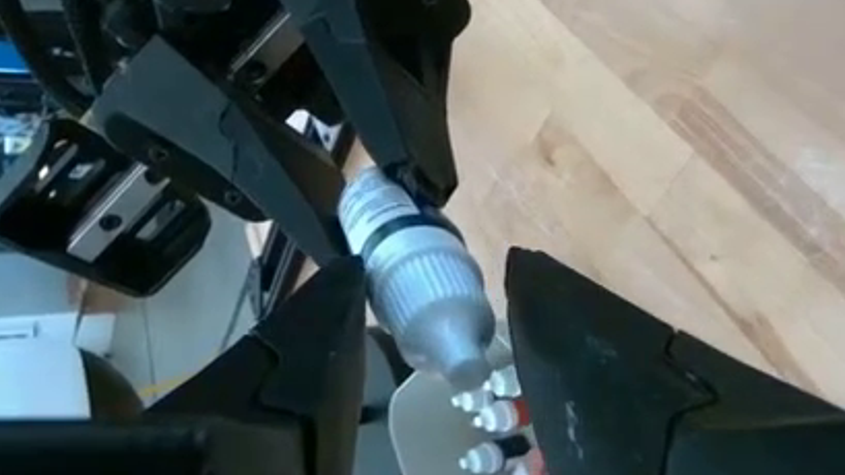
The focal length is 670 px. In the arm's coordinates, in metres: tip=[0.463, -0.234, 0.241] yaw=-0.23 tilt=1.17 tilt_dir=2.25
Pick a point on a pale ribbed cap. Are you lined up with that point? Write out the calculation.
Pale ribbed cap: pixel (414, 279)
Spot straight below the gripper: (430, 268)
Gap right in the picture: about 0.007 m (measured in the arm's xy plane; from this camera angle, the point appears left of the landing spot)
Gap up in the picture: about -0.002 m
Picture right, in the arm's axes = (cos(yaw), sin(yaw)) = (cos(-0.23), sin(-0.23)) = (0.974, -0.228)
Picture up, in the arm's axes = (-sin(yaw), cos(yaw)) = (0.228, 0.974)
Move = gap right * picture right + gap up * picture up = 0.007 * (0.974, -0.228) + (-0.002) * (0.228, 0.974) = (0.006, -0.004) m
Goal = tip + move = (0.463, -0.234) + (0.006, -0.004) = (0.469, -0.238) m
Length of the move = sqrt(0.006^2 + (-0.004)^2) = 0.007 m
Lined up (within 0.02 m)? 0.007 < 0.02, so yes
